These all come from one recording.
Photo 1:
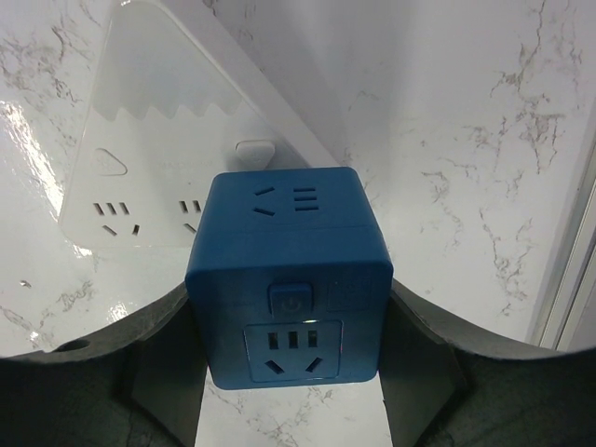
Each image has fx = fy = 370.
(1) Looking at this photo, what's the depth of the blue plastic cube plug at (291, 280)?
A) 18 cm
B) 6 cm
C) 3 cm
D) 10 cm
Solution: D
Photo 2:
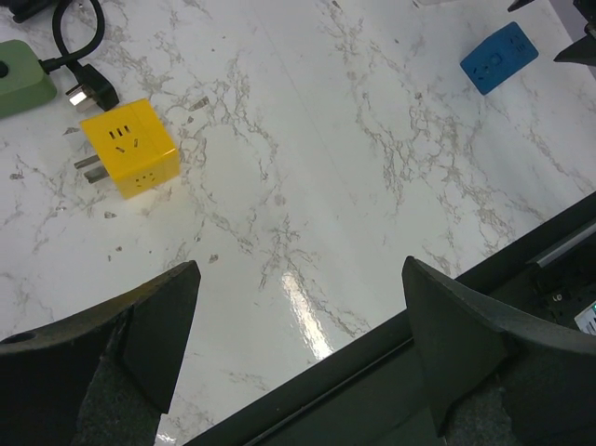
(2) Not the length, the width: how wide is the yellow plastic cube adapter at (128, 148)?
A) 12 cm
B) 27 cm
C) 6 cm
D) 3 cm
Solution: C
